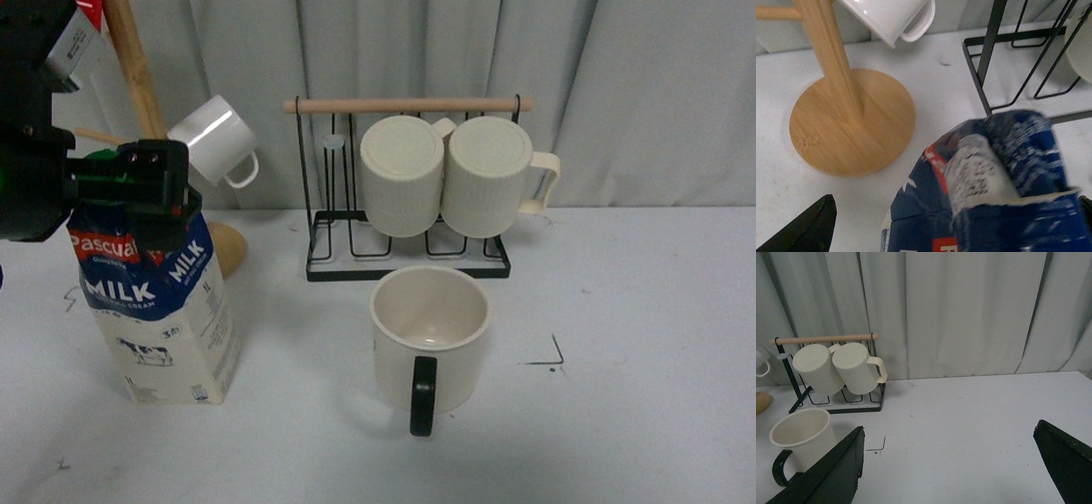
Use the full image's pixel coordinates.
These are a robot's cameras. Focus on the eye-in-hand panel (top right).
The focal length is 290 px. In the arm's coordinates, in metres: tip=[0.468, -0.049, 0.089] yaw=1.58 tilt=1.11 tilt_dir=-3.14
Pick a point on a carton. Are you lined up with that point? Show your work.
Carton: at (1011, 212)
Where the gripper would land if lowered straight down: (949, 198)
Gap right in the image ≈ 0.006 m
Gap up in the image ≈ -0.020 m
Image right, in the arm's axes = (cos(yaw), sin(yaw)) = (cos(1.58), sin(1.58)) = (-0.009, 1.000)
Image up, in the arm's axes = (-sin(yaw), cos(yaw)) = (-1.000, -0.009)
Move = gap right × image right + gap up × image up = 0.006 × (-0.009, 1.000) + (-0.020) × (-1.000, -0.009) = (0.020, 0.006) m
New position = tip + move = (0.468, -0.049) + (0.020, 0.006) = (0.488, -0.043) m
Distance to move = √(0.020² + 0.006²) = 0.021 m
Lined up (within 0.02 m)? 0.021 ≥ 0.02, so no
